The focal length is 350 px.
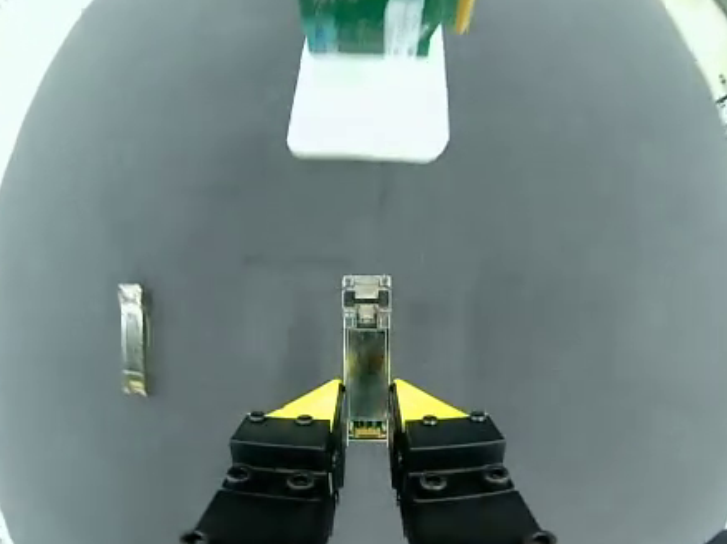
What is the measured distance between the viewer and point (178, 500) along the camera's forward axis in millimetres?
142

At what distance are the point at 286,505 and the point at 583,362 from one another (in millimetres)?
156

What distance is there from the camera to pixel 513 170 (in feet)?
0.548

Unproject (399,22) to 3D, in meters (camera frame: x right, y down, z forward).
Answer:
(0.013, -0.100, 0.114)

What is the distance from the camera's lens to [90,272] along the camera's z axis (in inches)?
6.50

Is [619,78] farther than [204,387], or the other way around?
[619,78]

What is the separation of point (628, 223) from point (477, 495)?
178 mm

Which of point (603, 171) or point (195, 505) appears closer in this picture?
point (195, 505)

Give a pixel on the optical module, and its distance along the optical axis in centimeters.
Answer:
(365, 334), 11.5 centimeters

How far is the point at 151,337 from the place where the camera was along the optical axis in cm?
15.8

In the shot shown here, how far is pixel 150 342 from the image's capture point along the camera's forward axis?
15.7 cm

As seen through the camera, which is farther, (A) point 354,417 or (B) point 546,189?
(B) point 546,189

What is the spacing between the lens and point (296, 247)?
0.164 m

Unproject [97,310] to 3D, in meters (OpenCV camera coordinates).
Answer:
(-0.157, 0.025, 0.161)

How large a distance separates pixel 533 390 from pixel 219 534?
0.148 m

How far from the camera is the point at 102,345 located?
0.158 meters

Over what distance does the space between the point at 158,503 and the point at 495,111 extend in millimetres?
297

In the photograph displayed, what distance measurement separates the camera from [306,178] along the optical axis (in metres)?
0.169
